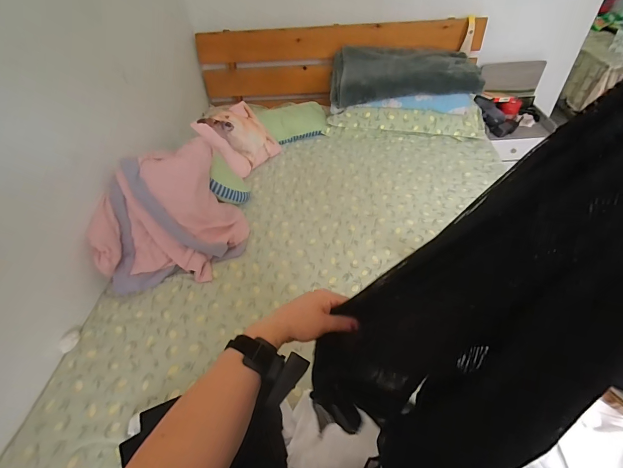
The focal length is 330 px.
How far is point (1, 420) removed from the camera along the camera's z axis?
0.781 m

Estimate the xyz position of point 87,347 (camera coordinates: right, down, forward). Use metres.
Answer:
(-0.621, 0.313, 0.913)

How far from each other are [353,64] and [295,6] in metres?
0.968

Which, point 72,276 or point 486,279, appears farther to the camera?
point 72,276

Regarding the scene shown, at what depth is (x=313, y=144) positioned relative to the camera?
1.606 meters

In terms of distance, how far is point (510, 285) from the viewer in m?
0.286

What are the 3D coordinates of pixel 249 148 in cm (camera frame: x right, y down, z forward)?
(-26.6, -36.9, 141.7)

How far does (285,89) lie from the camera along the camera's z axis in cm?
188.8

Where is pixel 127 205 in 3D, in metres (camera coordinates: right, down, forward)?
(-0.576, -0.089, 1.030)

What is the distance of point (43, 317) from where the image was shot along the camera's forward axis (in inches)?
33.15

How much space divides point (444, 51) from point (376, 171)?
731 millimetres

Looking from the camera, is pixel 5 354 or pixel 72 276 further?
pixel 72 276

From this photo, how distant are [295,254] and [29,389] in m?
0.779

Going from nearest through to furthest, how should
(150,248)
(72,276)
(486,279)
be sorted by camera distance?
(486,279)
(72,276)
(150,248)

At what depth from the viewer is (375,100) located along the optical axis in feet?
5.015

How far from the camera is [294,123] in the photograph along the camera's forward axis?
163.2 cm

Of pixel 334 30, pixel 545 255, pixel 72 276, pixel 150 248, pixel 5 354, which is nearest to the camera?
pixel 545 255

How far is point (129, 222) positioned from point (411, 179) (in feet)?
3.494

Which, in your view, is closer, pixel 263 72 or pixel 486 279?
pixel 486 279

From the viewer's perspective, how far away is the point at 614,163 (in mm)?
218

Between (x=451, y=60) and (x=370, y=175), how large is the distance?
69.3 centimetres

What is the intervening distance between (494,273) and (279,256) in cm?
84.8

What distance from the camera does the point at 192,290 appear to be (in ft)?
3.333
